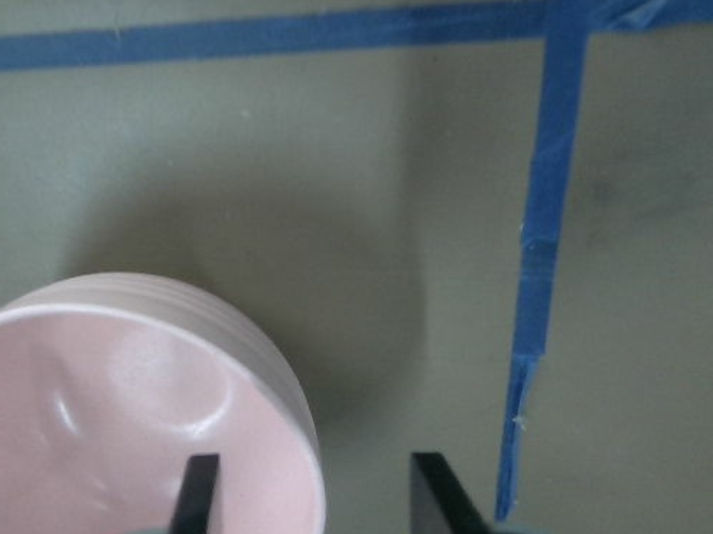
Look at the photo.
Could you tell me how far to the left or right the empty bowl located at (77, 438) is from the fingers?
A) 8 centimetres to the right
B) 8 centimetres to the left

B

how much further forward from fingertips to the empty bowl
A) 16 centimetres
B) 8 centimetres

B

